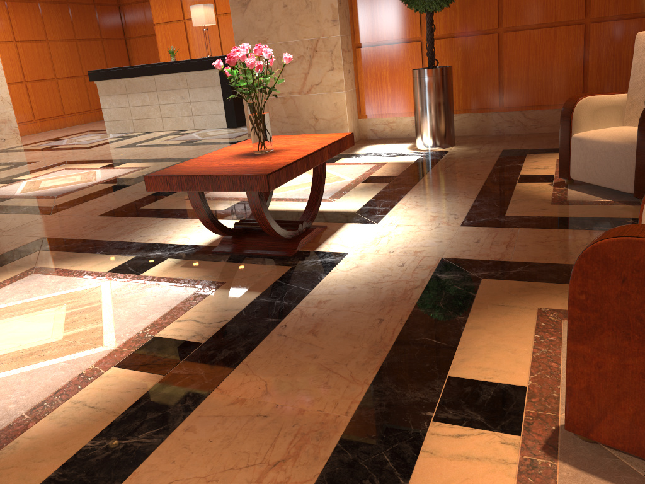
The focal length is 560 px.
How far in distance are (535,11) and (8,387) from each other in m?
5.46

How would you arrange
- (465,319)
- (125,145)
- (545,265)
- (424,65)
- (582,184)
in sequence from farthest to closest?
(125,145) → (424,65) → (582,184) → (545,265) → (465,319)

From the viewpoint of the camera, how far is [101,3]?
44.0 feet

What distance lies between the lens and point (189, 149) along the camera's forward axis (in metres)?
7.38

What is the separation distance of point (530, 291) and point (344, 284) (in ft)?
2.68

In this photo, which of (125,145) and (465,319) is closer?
(465,319)

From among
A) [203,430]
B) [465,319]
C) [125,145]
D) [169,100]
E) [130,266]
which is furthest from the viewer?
[169,100]

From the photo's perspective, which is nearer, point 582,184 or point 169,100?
point 582,184

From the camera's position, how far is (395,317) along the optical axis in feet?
7.34

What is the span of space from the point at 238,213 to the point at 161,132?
6195 millimetres

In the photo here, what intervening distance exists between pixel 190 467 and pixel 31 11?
41.7ft

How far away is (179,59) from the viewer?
38.8ft

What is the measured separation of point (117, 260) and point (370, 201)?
68.1 inches

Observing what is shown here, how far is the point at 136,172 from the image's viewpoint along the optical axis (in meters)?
6.07

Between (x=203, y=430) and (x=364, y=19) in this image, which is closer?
(x=203, y=430)

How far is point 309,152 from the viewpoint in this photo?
3.02 m

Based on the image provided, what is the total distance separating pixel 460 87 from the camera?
6.02m

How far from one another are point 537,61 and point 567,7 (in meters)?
0.55

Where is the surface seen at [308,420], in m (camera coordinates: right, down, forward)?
(-0.04, 0.60, 1.67)

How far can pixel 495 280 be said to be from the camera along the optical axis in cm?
248

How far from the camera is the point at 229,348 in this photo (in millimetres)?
2136

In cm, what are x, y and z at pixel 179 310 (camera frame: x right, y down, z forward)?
(-65, 41, 252)

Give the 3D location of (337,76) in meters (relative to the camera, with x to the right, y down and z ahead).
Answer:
(0.16, -1.58, 6.19)
